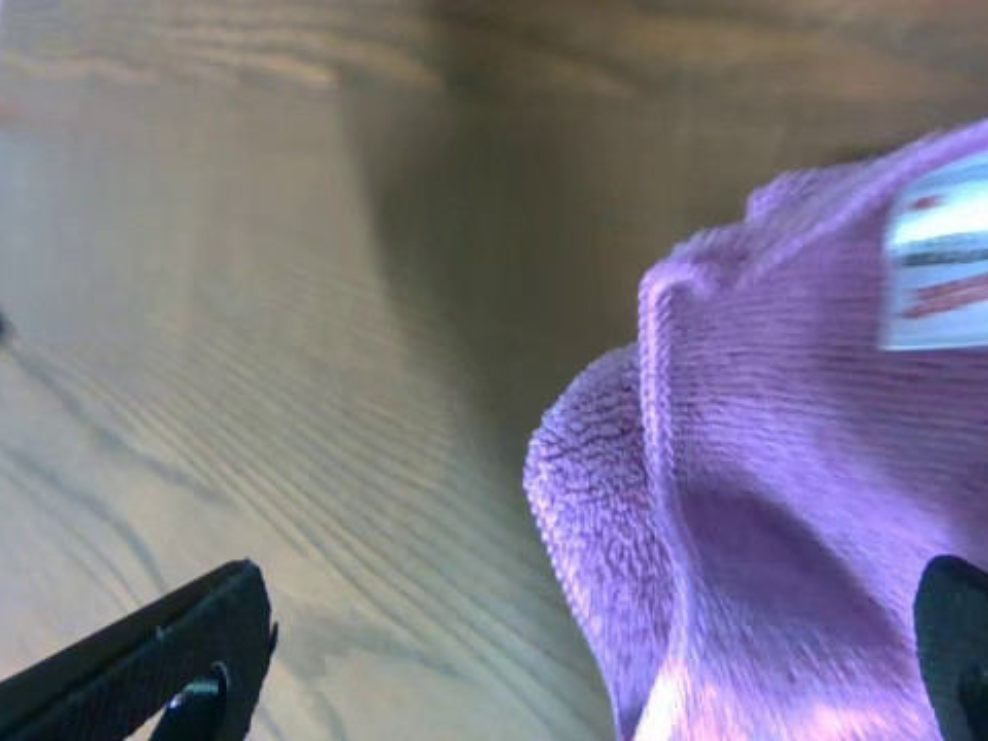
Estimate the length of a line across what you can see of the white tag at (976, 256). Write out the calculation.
Actual span ≈ 3.3 cm
Opposite edges: (974, 345), (980, 154)
Span in pixels = √((980 − 974)² + (345 − 154)²) = 191 px
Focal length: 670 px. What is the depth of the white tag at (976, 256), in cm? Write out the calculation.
Distance = focal length × actual span / span in pixels = 670 × 3.3 / 191 = 11.6 cm
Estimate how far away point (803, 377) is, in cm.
12.0
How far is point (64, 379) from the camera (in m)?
0.399
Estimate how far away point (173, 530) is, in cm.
31.6
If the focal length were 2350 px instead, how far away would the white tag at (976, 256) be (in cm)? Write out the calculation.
Distance = focal length × actual span / span in pixels = 2350 × 3.3 / 191 = 40.6 cm
